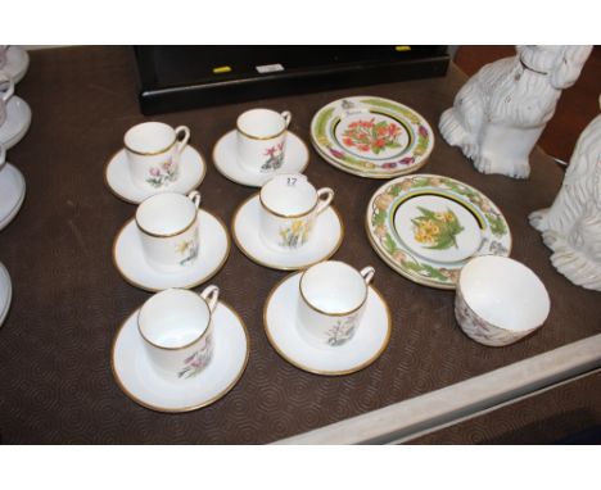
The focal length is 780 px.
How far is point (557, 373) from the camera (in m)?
0.801
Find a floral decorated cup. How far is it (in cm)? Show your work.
Pixel: (500, 300)
Edges: (457, 286), (546, 317)
Span in pixels = sqrt((546 - 457)^2 + (317 - 286)^2) = 94 px
Physical span: about 9.9 cm
Distance from the camera = focal length * physical span / span in pixels = 780 * 9.9 / 94 = 82.1 cm
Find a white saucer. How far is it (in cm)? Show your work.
Pixel: (188, 388)
Edges: (116, 379), (248, 354)
Span in pixels = sqrt((248 - 116)^2 + (379 - 354)^2) = 134 px
Physical span: about 12.8 cm
Distance from the camera = focal length * physical span / span in pixels = 780 * 12.8 / 134 = 74.5 cm
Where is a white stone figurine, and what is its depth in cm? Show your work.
Pixel: (510, 107)
Edges: (465, 154), (569, 46)
Span in pixels = sqrt((569 - 465)^2 + (154 - 46)^2) = 150 px
Physical span: about 17.6 cm
Distance from the camera = focal length * physical span / span in pixels = 780 * 17.6 / 150 = 91.5 cm
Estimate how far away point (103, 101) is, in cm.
101.8
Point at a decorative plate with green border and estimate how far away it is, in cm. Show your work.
Pixel: (428, 234)
Edges: (366, 223), (510, 232)
Span in pixels = sqrt((510 - 366)^2 + (232 - 223)^2) = 144 px
Physical span: about 16.2 cm
Distance from the camera = focal length * physical span / span in pixels = 780 * 16.2 / 144 = 87.8 cm
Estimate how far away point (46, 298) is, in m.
0.807
